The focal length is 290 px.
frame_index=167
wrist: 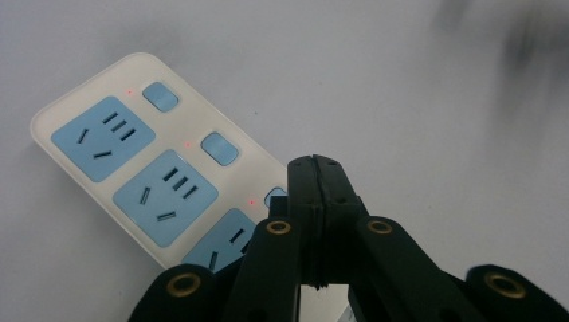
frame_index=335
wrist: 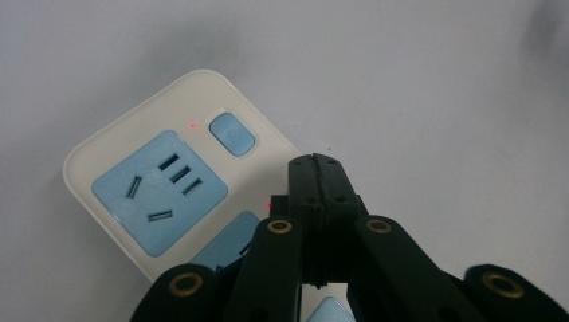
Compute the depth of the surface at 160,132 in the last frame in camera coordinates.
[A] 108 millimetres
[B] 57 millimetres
[A] 108 millimetres
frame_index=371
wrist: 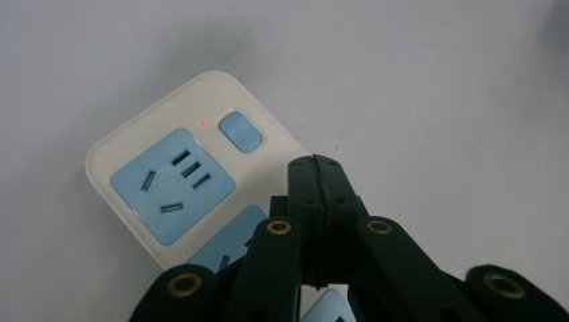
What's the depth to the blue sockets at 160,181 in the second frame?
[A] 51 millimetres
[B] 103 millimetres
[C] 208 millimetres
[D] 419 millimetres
[B] 103 millimetres
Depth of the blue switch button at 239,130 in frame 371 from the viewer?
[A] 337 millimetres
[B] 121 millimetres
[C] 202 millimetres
[B] 121 millimetres
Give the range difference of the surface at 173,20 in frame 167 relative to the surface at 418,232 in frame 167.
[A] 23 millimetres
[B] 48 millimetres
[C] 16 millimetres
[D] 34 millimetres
[D] 34 millimetres
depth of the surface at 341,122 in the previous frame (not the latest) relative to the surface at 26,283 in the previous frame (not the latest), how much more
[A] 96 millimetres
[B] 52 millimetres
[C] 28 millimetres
[B] 52 millimetres
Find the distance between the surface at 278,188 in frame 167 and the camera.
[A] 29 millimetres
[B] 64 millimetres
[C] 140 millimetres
[C] 140 millimetres
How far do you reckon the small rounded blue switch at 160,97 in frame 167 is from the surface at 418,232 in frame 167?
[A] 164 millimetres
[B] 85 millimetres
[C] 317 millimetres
[A] 164 millimetres
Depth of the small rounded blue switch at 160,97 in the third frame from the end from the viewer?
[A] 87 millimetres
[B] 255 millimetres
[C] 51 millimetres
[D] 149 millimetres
[D] 149 millimetres
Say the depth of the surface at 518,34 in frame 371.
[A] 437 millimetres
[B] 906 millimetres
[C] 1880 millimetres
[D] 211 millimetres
[D] 211 millimetres
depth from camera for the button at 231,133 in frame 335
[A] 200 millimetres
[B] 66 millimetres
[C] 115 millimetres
[C] 115 millimetres
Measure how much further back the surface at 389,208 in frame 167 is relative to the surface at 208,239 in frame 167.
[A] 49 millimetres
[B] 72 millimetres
[A] 49 millimetres
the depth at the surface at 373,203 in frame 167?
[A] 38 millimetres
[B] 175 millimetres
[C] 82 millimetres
[B] 175 millimetres
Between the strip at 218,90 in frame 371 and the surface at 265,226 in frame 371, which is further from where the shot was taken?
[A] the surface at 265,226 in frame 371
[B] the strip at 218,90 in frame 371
[B] the strip at 218,90 in frame 371
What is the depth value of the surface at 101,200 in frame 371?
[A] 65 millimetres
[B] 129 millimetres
[B] 129 millimetres
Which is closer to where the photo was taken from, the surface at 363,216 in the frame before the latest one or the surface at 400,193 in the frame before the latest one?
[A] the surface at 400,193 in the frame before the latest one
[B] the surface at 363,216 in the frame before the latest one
[B] the surface at 363,216 in the frame before the latest one
